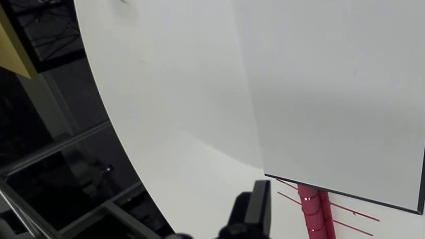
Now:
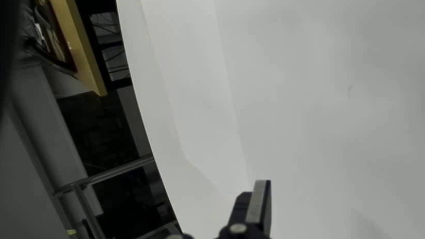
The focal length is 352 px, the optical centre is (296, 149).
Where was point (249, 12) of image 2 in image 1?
[265, 35]
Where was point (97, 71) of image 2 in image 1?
[24, 54]
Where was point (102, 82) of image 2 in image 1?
[31, 65]
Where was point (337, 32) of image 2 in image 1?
[327, 51]
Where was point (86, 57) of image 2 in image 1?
[9, 40]
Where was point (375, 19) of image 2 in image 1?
[349, 46]
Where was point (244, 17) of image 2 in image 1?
[260, 38]
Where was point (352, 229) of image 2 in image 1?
[336, 160]
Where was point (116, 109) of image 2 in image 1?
[15, 88]
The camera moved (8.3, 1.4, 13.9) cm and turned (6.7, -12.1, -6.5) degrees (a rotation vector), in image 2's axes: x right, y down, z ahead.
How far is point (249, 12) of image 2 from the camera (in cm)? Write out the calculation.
In image 1: (265, 35)
Lens distortion: small
Without the rotation = (265, 35) rotated by (-6.7, 12.1, 6.5) degrees = (350, 80)
Shift in x = 350 − 249 = 101 px
Pixels from centre = 350 − 296 = 54 px
Depth = (focal length × move right − pixels from centre × move ahead) ÷ shift = (352 × 8.3 − 54 × 13.9) ÷ 101 = (2921.6 − 750.6) ÷ 101 = 2171 ÷ 101 = 21.5 cm
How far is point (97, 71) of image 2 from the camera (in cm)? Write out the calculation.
In image 1: (24, 54)
Lens distortion: small
Without the rotation = (24, 54) rotated by (-6.7, 12.1, 6.5) degrees = (140, 84)
Shift in x = 140 − 97 = 43 px
Pixels from centre = 140 − 296 = -156 px
Depth = (focal length × move right − pixels from centre × move ahead) ÷ shift = (352 × 8.3 − (-156) × 13.9) ÷ 43 = (2921.6 − (-2168.4)) ÷ 43 = 5090 ÷ 43 = 118.4 cm
